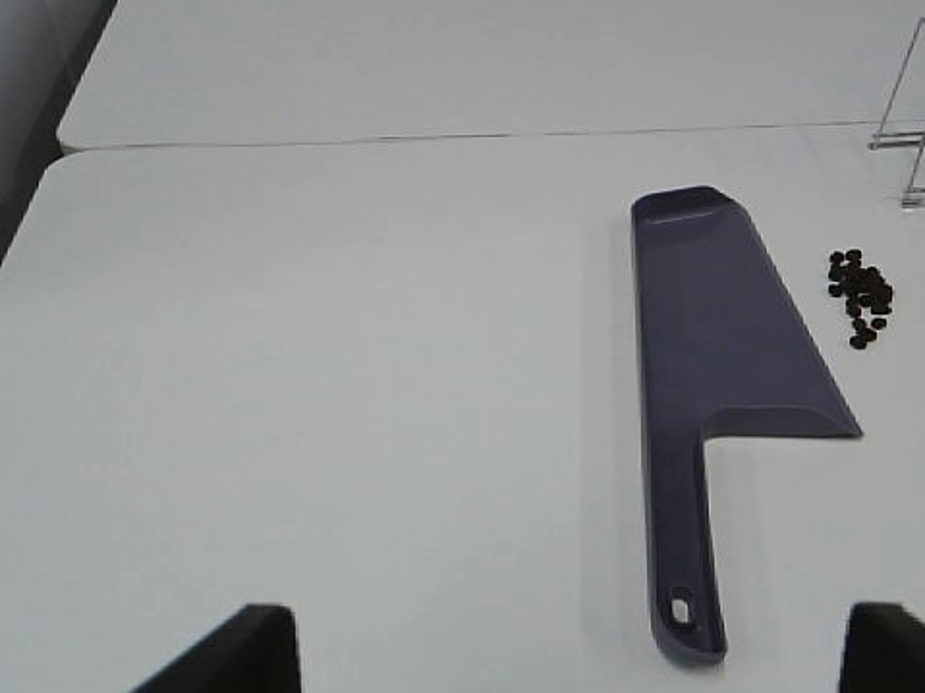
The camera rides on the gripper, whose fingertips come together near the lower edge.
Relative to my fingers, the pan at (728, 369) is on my right.
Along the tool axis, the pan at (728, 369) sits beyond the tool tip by 37.3 cm.
